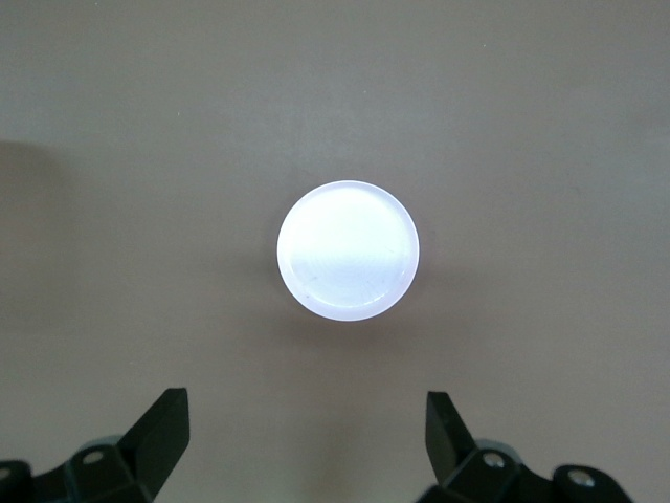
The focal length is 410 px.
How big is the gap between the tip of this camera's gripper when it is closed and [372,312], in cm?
39.1

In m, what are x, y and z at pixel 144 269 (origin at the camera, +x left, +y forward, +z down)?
(0.263, 0.550, 0.023)

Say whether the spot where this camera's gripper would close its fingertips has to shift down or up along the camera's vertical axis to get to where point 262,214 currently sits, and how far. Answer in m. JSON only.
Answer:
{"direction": "up", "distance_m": 0.111}

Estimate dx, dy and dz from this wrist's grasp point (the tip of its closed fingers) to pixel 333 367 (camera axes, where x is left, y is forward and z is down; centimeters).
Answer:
(-0.5, 40.7, 10.1)

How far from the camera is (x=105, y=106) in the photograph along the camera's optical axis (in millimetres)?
518

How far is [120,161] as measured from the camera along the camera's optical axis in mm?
529

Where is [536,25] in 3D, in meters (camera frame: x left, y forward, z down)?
(-0.250, 0.504, -0.286)

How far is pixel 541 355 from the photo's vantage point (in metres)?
0.569

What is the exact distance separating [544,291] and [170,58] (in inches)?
22.95

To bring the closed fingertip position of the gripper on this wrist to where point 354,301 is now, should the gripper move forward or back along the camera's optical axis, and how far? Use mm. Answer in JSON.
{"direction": "forward", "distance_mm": 390}

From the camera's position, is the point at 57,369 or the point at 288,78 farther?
the point at 57,369

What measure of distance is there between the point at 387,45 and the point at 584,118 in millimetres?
272

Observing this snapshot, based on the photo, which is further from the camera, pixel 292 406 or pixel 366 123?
pixel 292 406

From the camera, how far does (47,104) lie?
0.517m

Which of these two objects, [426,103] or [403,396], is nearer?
[426,103]

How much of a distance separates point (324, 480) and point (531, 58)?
0.648m

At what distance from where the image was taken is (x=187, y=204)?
53.7 cm

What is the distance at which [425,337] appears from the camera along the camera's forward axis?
56.5cm

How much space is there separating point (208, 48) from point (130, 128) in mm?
144

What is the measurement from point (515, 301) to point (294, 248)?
0.312m

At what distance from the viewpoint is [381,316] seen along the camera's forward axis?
560mm

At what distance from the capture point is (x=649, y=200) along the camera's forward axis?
53.6 cm

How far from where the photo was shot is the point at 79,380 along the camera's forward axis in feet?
1.884

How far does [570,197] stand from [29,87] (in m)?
0.717

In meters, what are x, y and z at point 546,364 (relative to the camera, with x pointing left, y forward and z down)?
(-0.297, 0.570, 0.157)
